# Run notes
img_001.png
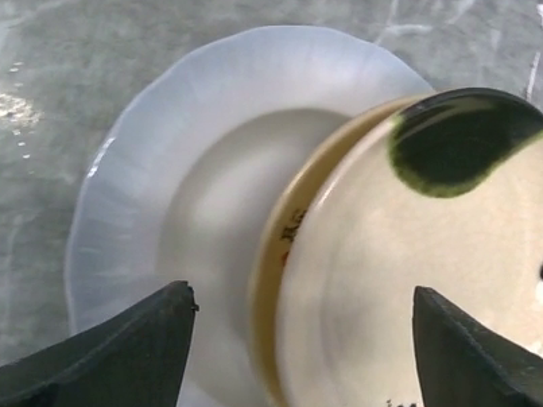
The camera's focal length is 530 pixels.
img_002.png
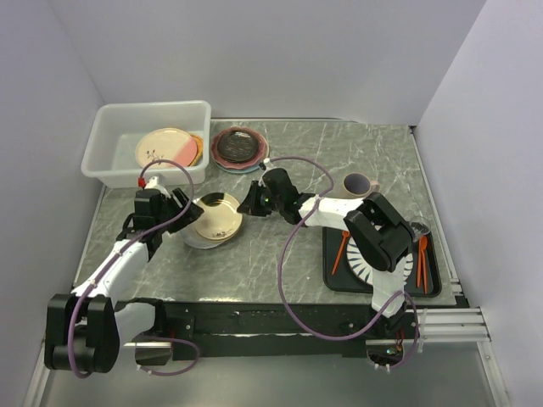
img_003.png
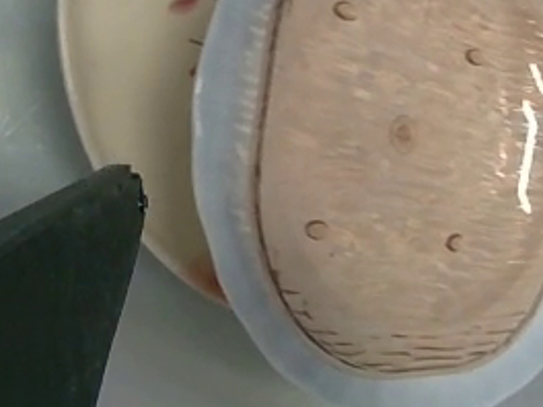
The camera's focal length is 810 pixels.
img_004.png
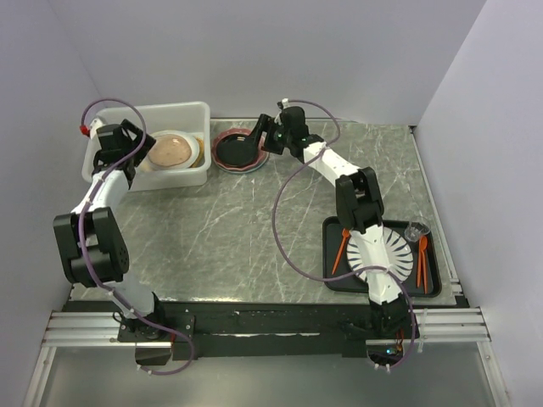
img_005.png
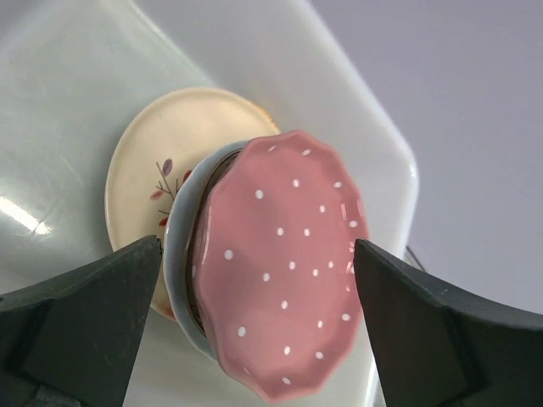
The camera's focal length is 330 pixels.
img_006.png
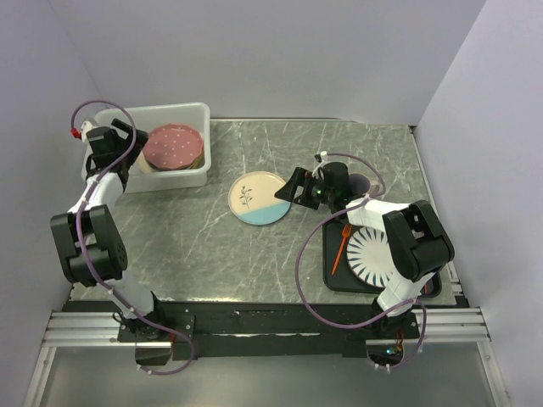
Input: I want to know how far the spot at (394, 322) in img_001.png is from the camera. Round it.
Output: 20 centimeters.
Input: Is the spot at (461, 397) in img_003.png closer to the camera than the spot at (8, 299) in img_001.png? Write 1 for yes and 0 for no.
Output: 0
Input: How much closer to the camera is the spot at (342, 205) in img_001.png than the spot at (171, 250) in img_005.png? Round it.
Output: 3 centimeters.
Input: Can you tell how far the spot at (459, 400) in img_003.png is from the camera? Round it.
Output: 26 centimeters.
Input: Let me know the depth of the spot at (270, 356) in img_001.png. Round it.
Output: 17 centimeters.
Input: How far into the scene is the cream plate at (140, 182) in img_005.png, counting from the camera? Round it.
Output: 25 centimeters.
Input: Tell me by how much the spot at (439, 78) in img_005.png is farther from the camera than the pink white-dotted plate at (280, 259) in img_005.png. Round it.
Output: 8 centimeters.
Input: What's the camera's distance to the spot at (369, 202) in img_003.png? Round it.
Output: 26 centimeters.
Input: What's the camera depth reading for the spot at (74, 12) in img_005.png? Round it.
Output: 26 centimeters.
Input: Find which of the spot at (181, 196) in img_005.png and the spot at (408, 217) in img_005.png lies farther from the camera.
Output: The spot at (408, 217) in img_005.png.
